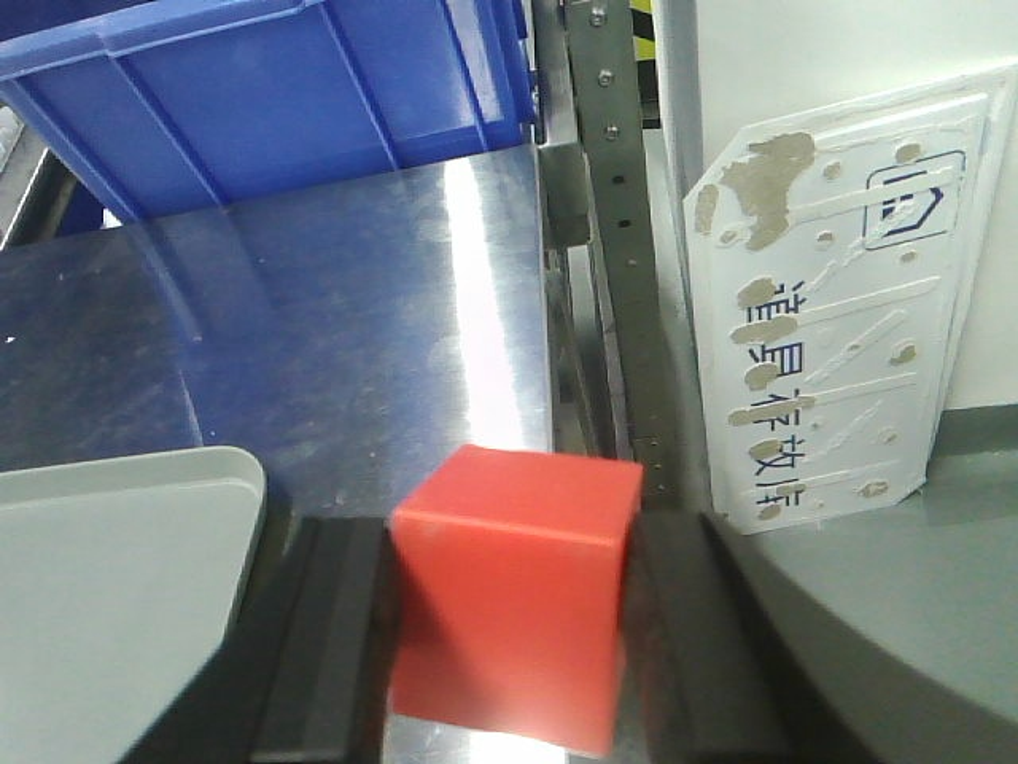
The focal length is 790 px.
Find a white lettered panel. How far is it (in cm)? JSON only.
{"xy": [843, 304], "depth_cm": 88.0}
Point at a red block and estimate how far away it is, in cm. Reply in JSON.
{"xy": [517, 591], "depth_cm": 11.2}
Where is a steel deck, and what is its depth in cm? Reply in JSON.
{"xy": [320, 304], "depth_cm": 46.0}
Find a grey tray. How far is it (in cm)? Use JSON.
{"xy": [112, 557], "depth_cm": 36.5}
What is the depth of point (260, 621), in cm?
9.1
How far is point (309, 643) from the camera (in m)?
0.088
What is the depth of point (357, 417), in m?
0.393
